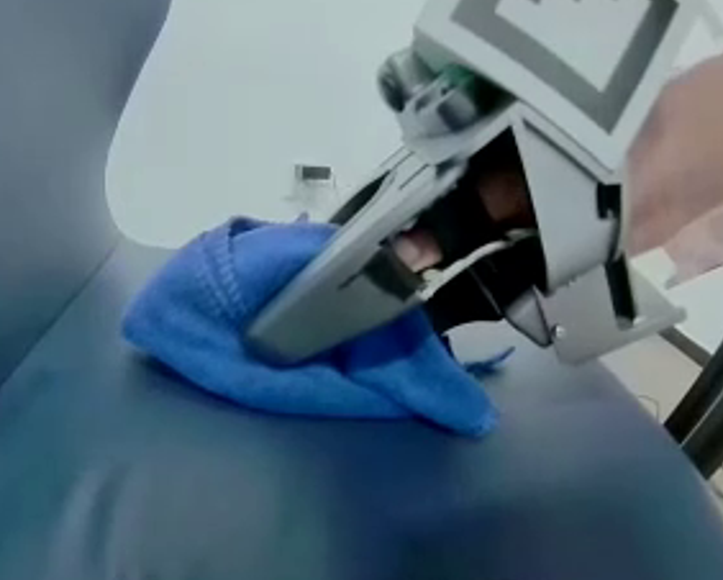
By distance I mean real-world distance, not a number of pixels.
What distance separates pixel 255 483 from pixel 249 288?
7.8cm

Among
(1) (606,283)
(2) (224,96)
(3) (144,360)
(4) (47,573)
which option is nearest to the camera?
(4) (47,573)

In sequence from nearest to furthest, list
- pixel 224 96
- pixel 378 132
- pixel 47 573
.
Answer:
pixel 47 573, pixel 224 96, pixel 378 132

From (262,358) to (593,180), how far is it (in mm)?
131

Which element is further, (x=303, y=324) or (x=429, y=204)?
(x=303, y=324)

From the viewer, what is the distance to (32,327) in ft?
0.549

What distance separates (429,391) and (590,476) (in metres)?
0.093

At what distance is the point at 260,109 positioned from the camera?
2.800 ft

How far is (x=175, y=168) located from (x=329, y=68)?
16.17 inches

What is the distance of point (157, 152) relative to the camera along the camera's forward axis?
78.8 centimetres

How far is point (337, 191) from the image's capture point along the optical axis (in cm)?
102.8

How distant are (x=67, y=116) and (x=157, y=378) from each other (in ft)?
0.585

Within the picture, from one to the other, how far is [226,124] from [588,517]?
923mm

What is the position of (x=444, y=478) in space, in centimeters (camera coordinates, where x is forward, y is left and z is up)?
(14.3, -3.6, -7.5)

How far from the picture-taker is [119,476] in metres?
0.111

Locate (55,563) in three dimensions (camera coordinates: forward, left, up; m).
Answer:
(0.075, 0.094, -0.078)

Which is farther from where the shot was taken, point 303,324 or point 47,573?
point 303,324

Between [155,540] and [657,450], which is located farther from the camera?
[657,450]

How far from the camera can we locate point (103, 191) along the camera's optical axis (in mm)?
270

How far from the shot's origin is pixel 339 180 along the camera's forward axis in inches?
40.12

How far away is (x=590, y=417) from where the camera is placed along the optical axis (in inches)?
8.07

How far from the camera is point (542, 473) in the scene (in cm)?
15.6

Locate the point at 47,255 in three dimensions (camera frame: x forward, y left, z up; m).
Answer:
(0.189, 0.180, 0.031)
